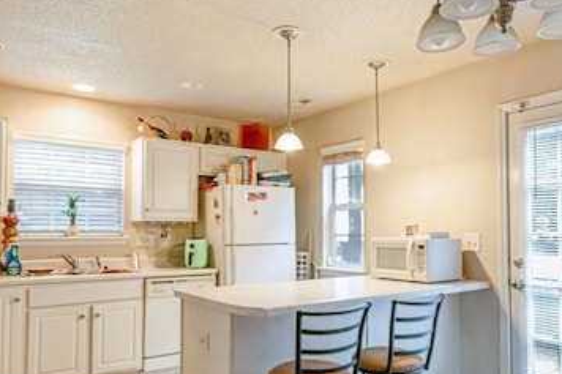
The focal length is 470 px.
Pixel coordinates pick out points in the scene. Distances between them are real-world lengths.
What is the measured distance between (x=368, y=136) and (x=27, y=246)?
10.5ft

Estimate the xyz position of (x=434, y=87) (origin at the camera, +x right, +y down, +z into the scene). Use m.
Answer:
(1.26, -0.80, 3.77)

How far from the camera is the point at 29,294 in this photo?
12.3ft

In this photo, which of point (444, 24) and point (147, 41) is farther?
point (147, 41)

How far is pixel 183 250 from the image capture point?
197 inches

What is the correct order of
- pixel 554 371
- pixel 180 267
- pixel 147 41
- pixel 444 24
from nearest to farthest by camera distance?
1. pixel 444 24
2. pixel 554 371
3. pixel 147 41
4. pixel 180 267

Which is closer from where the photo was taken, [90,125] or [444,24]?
[444,24]

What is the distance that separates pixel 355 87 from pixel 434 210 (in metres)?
1.31

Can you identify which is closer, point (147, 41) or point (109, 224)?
point (147, 41)

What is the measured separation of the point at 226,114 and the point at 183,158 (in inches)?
28.8

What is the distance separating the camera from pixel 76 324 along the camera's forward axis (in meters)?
3.91

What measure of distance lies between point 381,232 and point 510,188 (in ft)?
4.34

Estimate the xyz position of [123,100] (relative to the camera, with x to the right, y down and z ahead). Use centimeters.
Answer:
(-148, -81, 472)

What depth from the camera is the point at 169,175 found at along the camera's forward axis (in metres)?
4.76

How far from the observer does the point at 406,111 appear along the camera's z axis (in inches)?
158

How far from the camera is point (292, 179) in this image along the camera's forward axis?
5.37 m

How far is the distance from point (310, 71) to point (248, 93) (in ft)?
2.73

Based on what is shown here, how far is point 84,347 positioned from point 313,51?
2990 millimetres

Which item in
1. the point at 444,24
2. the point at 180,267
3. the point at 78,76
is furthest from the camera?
the point at 180,267

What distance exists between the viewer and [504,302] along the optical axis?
121 inches

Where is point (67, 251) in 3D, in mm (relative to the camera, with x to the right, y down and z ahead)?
(-1941, 611, 4464)

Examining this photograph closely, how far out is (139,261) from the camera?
4.80 meters

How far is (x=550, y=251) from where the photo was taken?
112 inches
